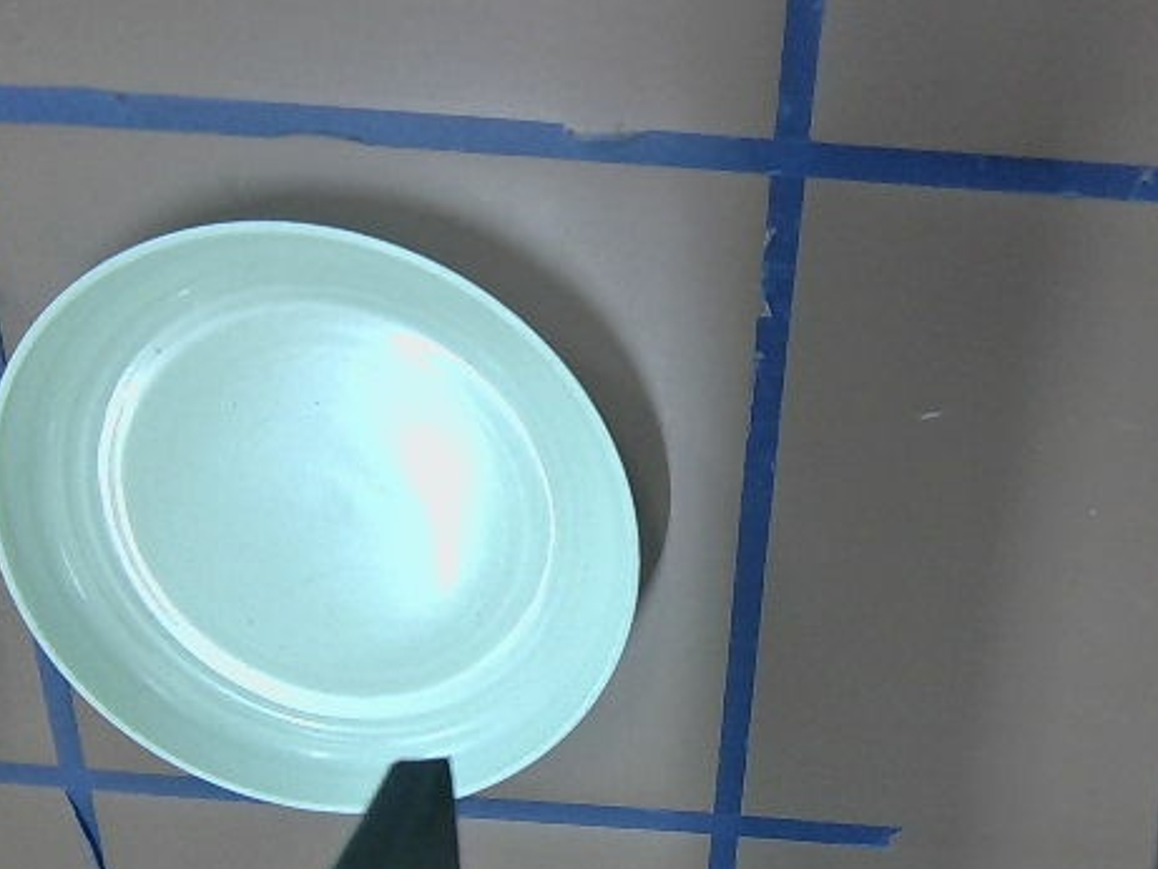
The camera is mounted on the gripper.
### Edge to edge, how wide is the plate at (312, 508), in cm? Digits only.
19.6

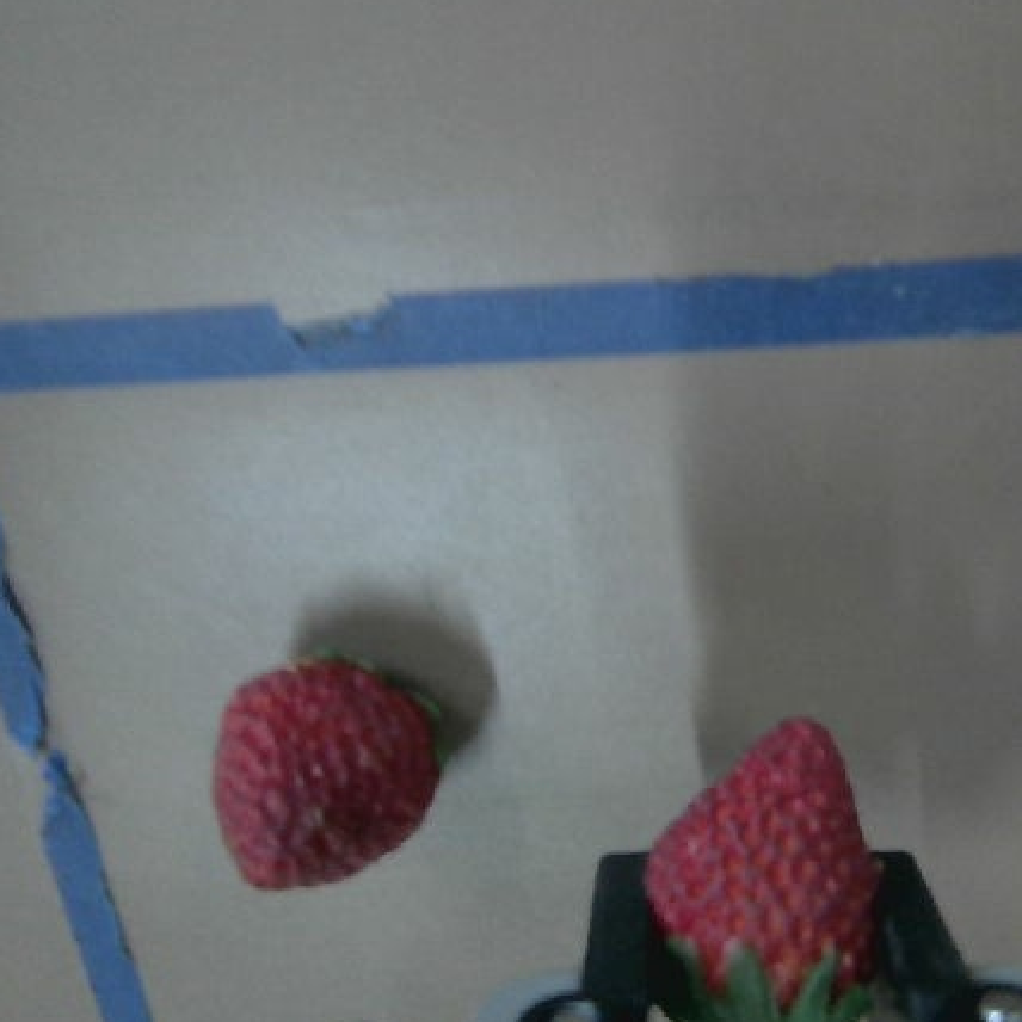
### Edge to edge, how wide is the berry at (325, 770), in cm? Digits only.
2.9

